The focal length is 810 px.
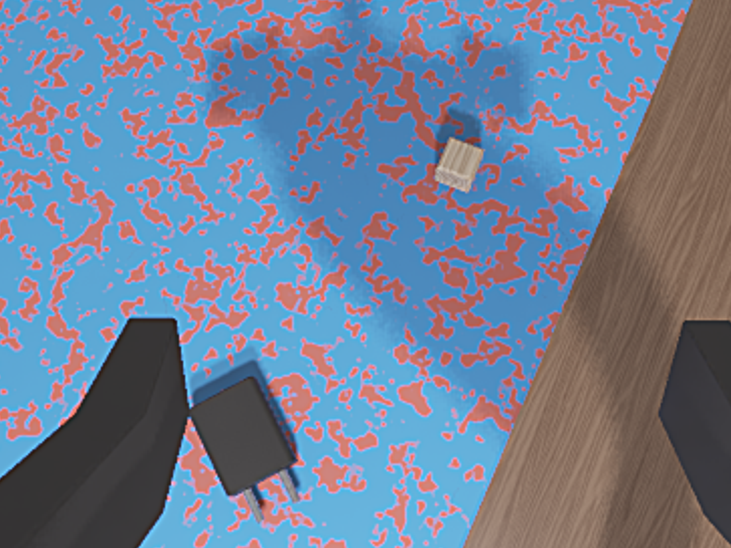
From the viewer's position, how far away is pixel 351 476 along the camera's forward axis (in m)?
0.393

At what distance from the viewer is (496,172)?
0.432m

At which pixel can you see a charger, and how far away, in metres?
[244,440], 0.382 metres

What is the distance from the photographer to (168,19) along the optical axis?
463mm

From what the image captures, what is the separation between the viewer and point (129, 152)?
1.448ft

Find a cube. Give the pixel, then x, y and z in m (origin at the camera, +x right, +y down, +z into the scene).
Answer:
[458,164], at (0.047, -0.056, 0.414)

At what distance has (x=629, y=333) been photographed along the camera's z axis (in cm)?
129.7

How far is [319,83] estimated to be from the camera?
44.9 centimetres

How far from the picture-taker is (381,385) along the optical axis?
1.325 ft

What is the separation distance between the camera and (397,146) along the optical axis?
0.438 meters

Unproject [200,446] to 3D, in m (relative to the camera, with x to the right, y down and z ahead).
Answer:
(-0.082, 0.085, 0.399)
